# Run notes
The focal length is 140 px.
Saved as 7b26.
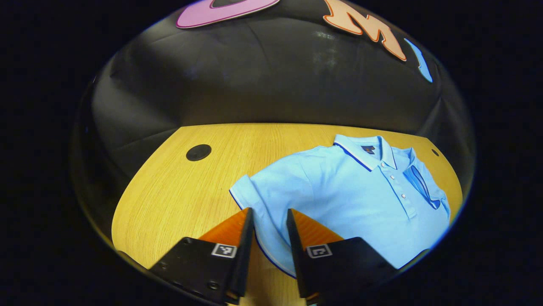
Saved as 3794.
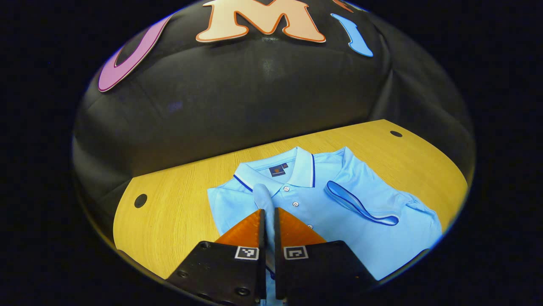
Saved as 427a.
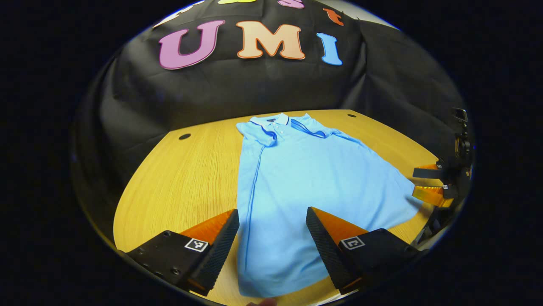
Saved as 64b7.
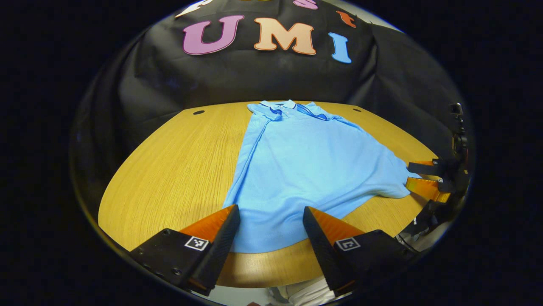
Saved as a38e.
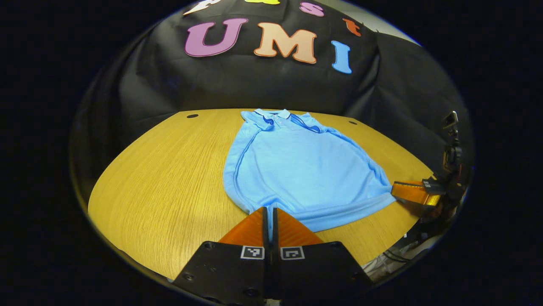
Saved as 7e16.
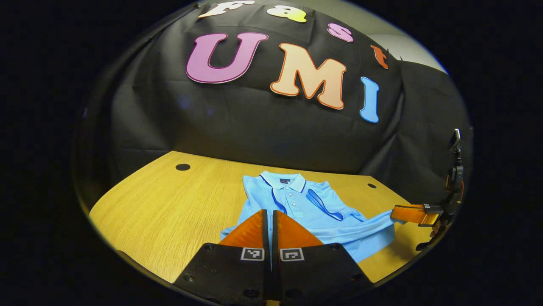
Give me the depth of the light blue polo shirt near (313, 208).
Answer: Approx. 13.0 in.
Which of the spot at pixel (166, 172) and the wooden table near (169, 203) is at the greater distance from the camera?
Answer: The spot at pixel (166, 172).
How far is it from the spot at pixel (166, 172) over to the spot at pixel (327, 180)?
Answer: Approx. 24.6 in.
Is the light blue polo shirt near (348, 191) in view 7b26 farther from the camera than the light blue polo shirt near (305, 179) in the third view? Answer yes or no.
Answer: No.
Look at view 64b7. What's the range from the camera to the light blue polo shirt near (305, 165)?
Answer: Approx. 9.2 in.
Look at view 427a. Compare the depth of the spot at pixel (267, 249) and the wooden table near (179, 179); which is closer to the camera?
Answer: The spot at pixel (267, 249).
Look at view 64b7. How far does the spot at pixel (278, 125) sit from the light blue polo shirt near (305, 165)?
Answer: Approx. 7.5 in.
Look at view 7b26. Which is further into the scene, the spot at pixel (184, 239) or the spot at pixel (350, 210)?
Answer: The spot at pixel (350, 210).
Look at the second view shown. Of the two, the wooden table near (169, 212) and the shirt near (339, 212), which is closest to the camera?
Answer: The shirt.
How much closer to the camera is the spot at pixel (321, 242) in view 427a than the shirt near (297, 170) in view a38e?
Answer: 6.4 in.
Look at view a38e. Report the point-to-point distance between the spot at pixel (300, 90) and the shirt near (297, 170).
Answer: Approx. 23.9 in.
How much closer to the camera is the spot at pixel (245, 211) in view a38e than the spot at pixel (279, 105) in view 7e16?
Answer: 12.9 in.
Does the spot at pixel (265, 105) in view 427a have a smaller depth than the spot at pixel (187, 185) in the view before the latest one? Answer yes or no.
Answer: No.
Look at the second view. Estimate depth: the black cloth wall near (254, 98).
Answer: Approx. 11.4 in.
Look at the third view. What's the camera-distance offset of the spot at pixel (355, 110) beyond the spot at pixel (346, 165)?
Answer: Approx. 20.9 in.
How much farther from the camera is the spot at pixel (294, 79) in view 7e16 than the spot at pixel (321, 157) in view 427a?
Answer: 5.2 in.
